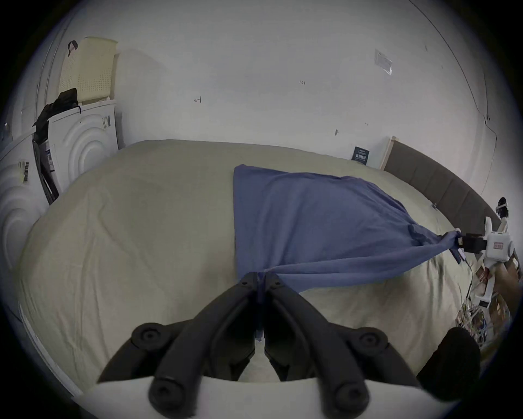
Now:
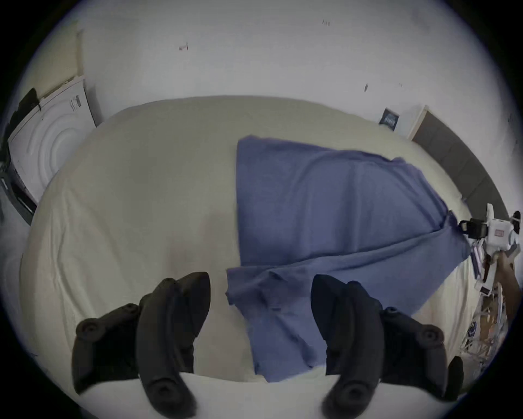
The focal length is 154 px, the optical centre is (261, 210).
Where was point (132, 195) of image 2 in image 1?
[171, 188]
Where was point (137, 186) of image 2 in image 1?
[174, 184]
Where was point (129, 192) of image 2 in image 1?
[169, 186]
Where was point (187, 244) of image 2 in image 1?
[209, 208]
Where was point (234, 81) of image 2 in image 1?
[232, 130]
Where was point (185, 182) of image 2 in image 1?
[206, 185]
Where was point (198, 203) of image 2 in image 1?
[214, 193]
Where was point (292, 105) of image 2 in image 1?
[274, 150]
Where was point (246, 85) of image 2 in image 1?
[241, 134]
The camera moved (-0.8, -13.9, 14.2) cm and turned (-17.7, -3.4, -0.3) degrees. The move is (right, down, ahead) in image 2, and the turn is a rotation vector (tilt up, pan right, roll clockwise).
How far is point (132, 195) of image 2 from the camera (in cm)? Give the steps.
Same point in image 1: (171, 188)
Lens distortion: too large to triangulate
Estimated depth ≈ 18.5 cm
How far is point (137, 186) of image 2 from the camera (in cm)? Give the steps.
Same point in image 1: (174, 184)
Lens distortion: too large to triangulate
Estimated depth ≈ 19.5 cm
